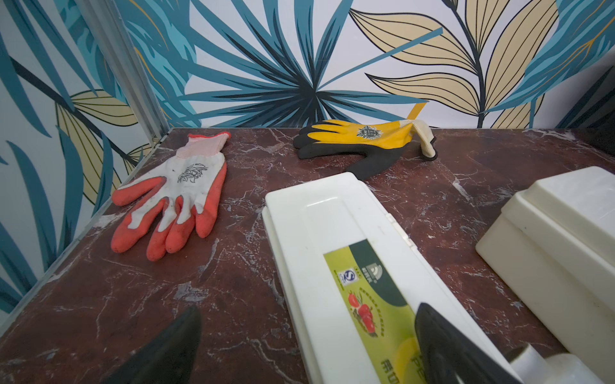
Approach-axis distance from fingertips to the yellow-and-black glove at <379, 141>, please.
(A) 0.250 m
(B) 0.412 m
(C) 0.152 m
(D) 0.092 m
A
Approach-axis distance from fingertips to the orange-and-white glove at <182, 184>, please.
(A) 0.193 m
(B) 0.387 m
A
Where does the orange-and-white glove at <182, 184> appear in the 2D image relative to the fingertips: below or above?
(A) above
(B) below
A
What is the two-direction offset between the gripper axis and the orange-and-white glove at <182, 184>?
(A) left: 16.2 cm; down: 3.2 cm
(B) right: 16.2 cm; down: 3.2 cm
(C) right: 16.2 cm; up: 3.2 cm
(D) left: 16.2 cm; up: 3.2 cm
A
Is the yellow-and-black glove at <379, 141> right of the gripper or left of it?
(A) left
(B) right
B
